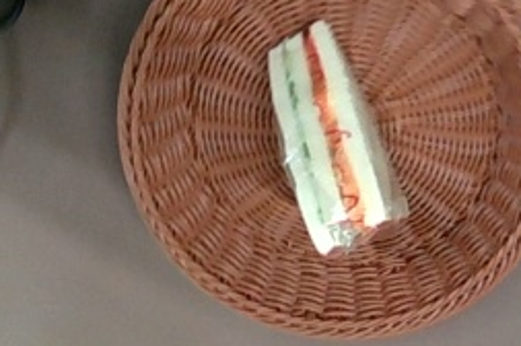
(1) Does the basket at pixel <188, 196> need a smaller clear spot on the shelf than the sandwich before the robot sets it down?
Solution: no
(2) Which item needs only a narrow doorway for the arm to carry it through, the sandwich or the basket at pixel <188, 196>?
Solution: the sandwich
